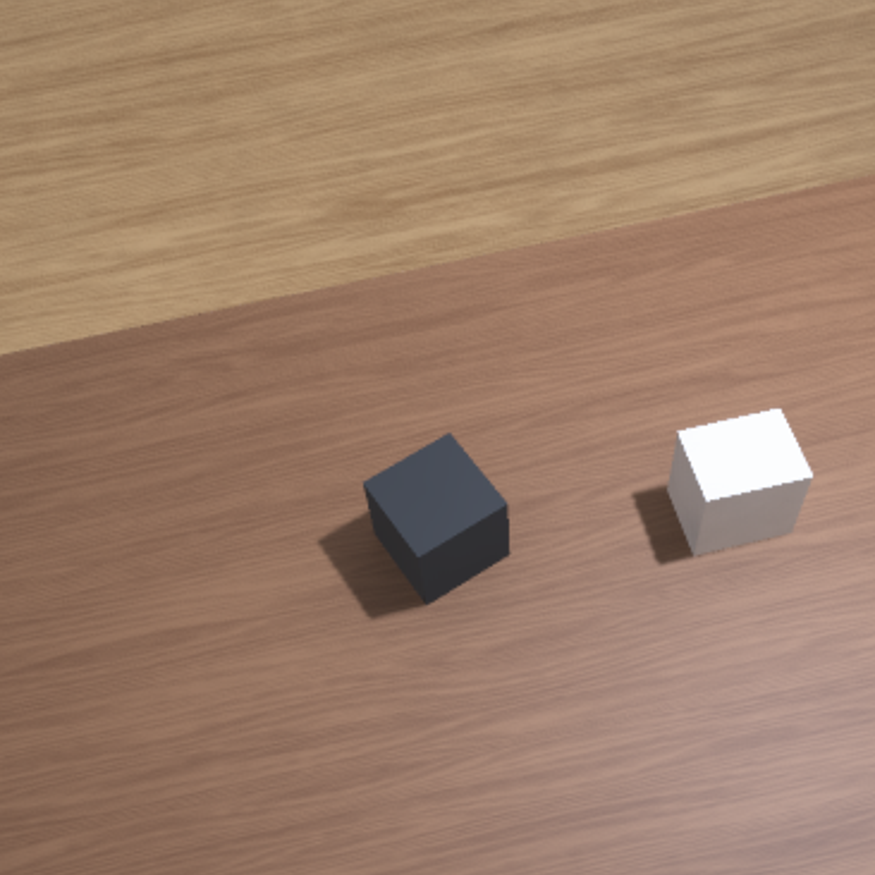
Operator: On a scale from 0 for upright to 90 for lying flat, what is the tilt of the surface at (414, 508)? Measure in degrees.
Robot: 90 degrees
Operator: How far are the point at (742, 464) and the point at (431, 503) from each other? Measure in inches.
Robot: 6.4 inches
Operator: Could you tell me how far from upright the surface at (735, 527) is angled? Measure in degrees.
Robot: 0 degrees
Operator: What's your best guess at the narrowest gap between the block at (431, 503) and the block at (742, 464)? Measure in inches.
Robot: 3.9 inches
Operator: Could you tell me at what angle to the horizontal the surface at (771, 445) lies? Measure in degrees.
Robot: 0 degrees
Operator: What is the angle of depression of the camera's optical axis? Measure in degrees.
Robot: 55 degrees
